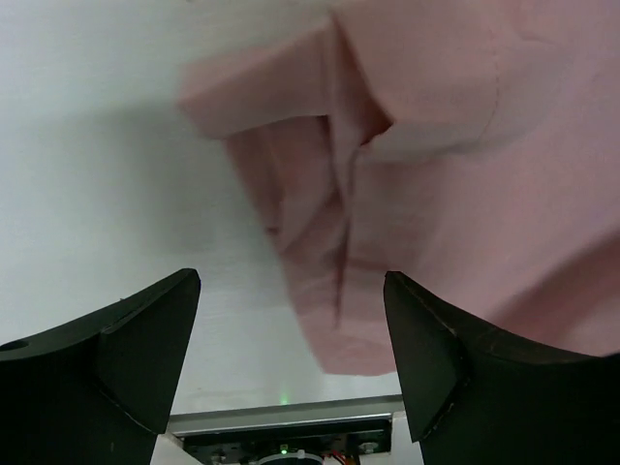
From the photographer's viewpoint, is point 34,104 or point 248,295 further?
point 248,295

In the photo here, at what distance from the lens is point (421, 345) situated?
100 mm

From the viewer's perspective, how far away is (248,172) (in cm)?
14.2

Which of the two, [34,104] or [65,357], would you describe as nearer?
[65,357]

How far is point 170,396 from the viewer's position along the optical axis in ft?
0.400

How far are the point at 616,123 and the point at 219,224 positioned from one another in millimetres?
149

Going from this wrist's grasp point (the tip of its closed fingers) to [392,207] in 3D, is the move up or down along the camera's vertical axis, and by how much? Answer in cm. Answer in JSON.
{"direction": "up", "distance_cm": 2.7}

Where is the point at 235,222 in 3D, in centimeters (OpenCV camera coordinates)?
(-2.8, -0.6, 16.0)

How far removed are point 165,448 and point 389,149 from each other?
0.377m

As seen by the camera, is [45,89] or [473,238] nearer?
[45,89]

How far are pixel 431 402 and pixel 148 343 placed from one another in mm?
75

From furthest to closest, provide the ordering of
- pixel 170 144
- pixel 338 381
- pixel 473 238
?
pixel 338 381, pixel 473 238, pixel 170 144

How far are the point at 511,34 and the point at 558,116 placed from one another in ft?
0.124

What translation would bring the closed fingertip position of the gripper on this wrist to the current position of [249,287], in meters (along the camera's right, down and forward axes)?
(-0.022, 0.009, 0.044)

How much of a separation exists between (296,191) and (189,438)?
323mm

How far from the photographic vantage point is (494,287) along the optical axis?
0.177m

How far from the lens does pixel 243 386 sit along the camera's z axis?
28.3 cm

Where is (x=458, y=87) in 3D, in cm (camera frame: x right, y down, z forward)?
(4.6, -4.4, 11.1)

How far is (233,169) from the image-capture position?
141mm

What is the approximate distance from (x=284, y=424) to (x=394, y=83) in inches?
12.74

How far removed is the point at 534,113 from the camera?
0.123 metres

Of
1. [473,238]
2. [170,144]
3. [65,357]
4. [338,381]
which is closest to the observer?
[65,357]

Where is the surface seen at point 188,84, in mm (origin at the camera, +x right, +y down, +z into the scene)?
(-35, -47, 117)

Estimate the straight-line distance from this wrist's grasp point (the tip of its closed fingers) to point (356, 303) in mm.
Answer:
45

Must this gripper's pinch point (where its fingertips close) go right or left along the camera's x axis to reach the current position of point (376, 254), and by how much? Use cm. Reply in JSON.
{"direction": "right", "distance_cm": 3.6}

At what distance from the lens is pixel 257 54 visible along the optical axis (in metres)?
0.111

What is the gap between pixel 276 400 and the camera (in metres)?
0.306
